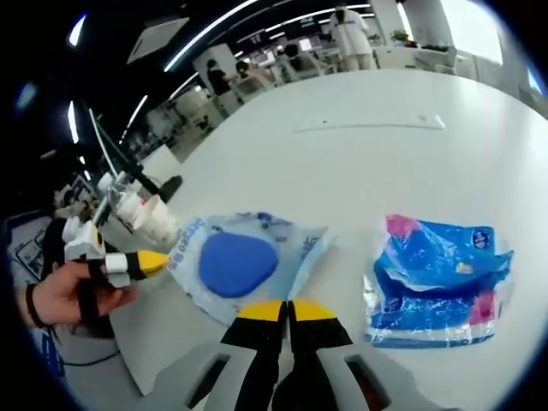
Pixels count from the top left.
[request] What's the range from the camera to the spot at pixel [318, 174] (cm)? Round it. Reply in plain English.
[reply] Maybe 24 cm.
[request] What's the range from the camera to the spot at pixel [262, 273] (cm)? Round it. Reply in plain English.
[reply] Maybe 17 cm.
[request] What's the range from the camera to the spot at pixel [196, 251] (cm)? Round it. Reply in plain English.
[reply] Maybe 23 cm.
[request] What's the range from the camera to the spot at pixel [169, 141] (cm)? Round it. Reply in plain English.
[reply] Maybe 384 cm.
[request] What's the range from the camera to the spot at pixel [286, 212] (cm)? Round it. Reply in plain English.
[reply] Maybe 22 cm.
[request] What's the range from the camera to the spot at pixel [257, 197] (cm)? Round it. Reply in plain English.
[reply] Maybe 26 cm.
